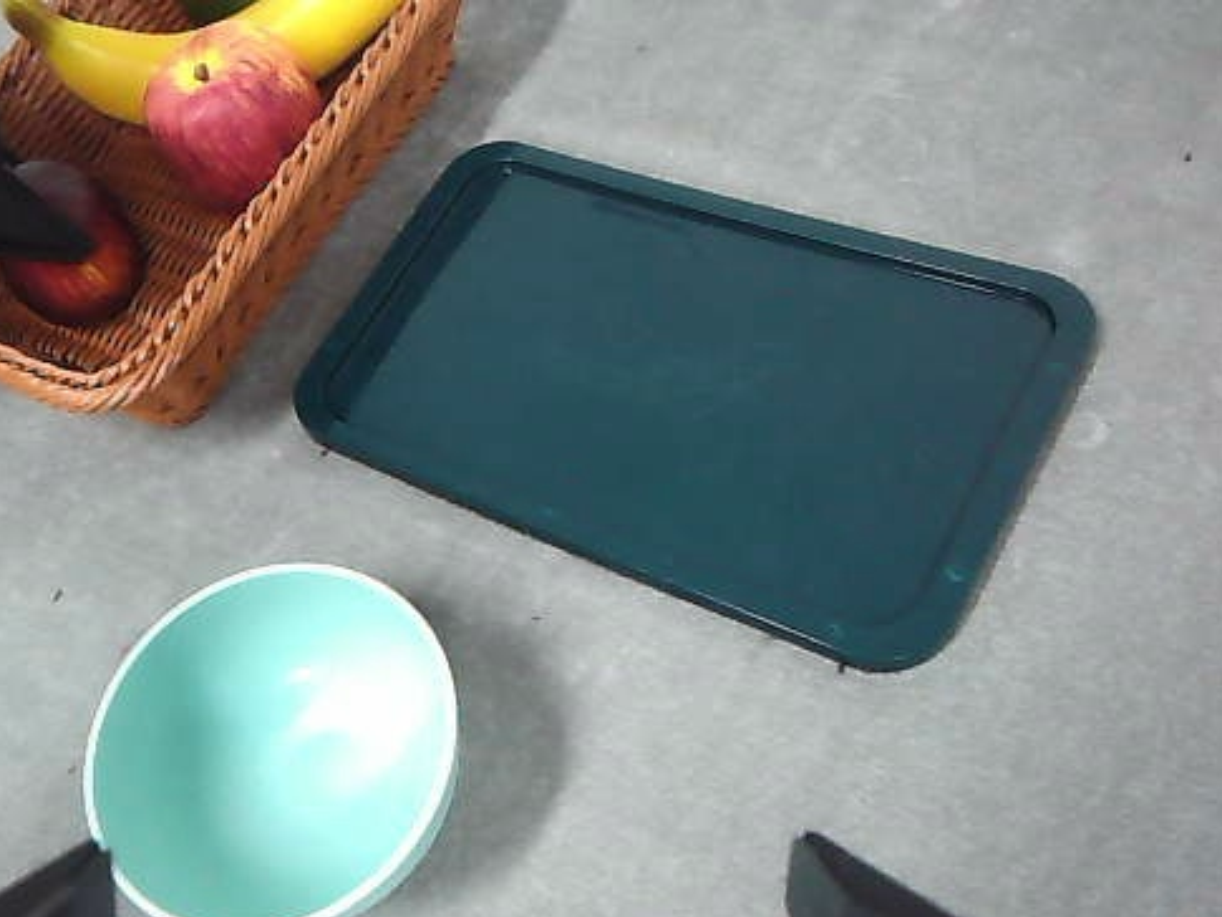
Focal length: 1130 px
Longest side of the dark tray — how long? approx. 268 mm
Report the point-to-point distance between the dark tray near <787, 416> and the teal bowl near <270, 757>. approx. 221 mm
